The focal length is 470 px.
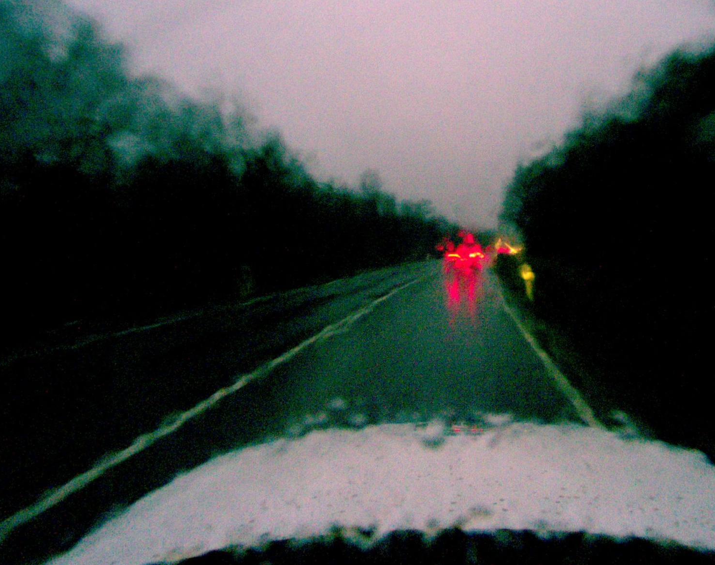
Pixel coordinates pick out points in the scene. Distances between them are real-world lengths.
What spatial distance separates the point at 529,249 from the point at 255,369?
10179 mm

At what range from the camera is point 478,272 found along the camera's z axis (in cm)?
2913

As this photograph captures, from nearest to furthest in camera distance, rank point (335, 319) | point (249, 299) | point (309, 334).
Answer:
point (309, 334), point (335, 319), point (249, 299)

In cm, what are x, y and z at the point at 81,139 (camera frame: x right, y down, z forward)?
(-1073, -569, 2060)

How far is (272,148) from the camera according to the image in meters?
33.9

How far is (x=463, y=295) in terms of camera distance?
29242mm

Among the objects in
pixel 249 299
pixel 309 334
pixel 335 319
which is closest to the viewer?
pixel 309 334

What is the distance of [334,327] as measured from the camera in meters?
9.53

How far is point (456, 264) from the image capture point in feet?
95.9

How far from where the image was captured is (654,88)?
4173mm

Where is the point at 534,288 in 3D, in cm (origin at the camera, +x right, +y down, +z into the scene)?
(553, 21, 1405)

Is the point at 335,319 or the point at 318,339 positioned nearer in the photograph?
the point at 318,339

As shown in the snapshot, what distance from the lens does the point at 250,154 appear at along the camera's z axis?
1326 inches

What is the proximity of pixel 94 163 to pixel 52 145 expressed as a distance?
14.0ft

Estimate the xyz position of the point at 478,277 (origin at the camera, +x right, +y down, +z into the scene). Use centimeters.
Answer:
(769, -23, 2913)

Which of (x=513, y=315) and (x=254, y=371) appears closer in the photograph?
(x=254, y=371)

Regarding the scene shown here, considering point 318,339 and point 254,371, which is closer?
point 254,371

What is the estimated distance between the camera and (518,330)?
28.0ft

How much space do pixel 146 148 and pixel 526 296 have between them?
2594 centimetres

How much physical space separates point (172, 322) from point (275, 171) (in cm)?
2358

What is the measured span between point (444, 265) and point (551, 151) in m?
10.1

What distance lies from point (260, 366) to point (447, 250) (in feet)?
79.5

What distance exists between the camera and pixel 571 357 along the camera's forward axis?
6513 millimetres
